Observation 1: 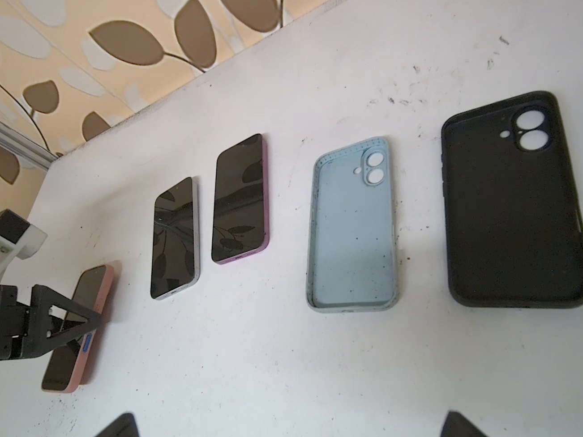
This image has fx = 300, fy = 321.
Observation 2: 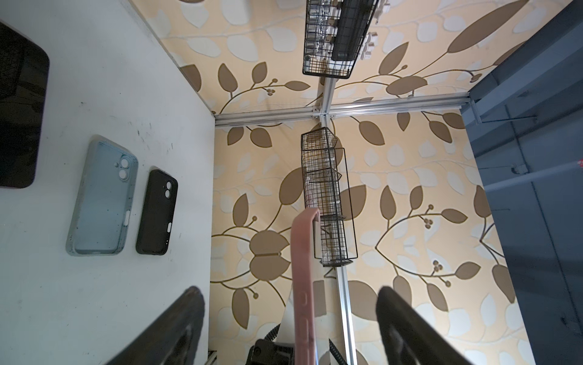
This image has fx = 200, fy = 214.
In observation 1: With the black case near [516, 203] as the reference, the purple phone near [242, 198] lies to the left in the picture.
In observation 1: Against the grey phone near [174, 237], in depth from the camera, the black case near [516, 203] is closer.
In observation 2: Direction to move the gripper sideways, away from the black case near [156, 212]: right.
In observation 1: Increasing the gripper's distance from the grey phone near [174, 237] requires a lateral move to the right.
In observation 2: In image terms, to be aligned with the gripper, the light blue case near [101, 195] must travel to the right.
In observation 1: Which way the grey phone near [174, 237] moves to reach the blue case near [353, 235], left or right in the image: right.
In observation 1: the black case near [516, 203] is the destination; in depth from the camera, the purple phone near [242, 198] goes closer
